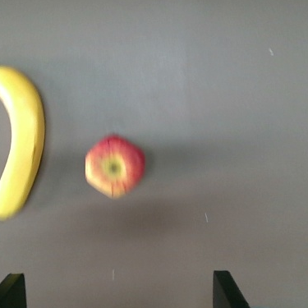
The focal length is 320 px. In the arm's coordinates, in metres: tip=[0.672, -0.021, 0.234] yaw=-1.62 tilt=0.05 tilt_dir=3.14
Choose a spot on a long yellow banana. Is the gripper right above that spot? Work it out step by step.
Long yellow banana: at (20, 141)
Where the gripper would land: (132, 187)
Offset right in the image ≈ -0.130 m
Offset up in the image ≈ 0.054 m
Image right, in the arm's axes = (cos(yaw), sin(yaw)) = (cos(-1.62), sin(-1.62)) = (-0.049, -0.999)
Image up, in the arm's axes = (-sin(yaw), cos(yaw)) = (0.999, -0.049)
Move = offset right * image right + offset up * image up = -0.130 * (-0.049, -0.999) + 0.054 * (0.999, -0.049) = (0.060, 0.127) m
New position = tip + move = (0.672, -0.021) + (0.060, 0.127) = (0.732, 0.106) m
Distance to move = sqrt(0.060^2 + 0.127^2) = 0.140 m
Lined up (within 0.02 m)? 0.140 >= 0.02, so no
